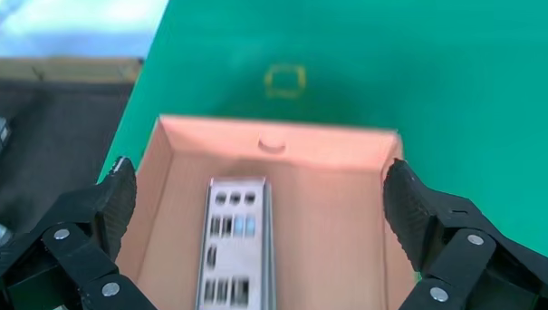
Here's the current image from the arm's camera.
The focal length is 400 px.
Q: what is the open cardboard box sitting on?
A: a green surface
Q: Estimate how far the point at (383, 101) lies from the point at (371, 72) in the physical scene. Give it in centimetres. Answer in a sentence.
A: distance from the point at (371, 72) to the point at (383, 101) is roughly 3.6 centimeters
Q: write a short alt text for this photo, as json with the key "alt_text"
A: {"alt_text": "wrist camera view of a robot gripper over an open cardboard box on a green surface"}
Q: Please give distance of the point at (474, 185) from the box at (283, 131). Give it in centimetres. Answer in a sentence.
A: The box at (283, 131) lies at a distance from the point at (474, 185) of about 14.6 centimeters.
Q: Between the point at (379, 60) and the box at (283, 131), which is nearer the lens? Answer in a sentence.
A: The box at (283, 131) and the point at (379, 60) differ in depth, and the closer of them is the box at (283, 131).
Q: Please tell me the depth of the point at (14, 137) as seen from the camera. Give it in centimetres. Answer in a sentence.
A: The depth of the point at (14, 137) is 44.1 centimeters.
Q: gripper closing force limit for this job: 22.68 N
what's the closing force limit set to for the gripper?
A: the gripper's closing force limit is 22.68 N.
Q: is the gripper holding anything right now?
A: no, nothing
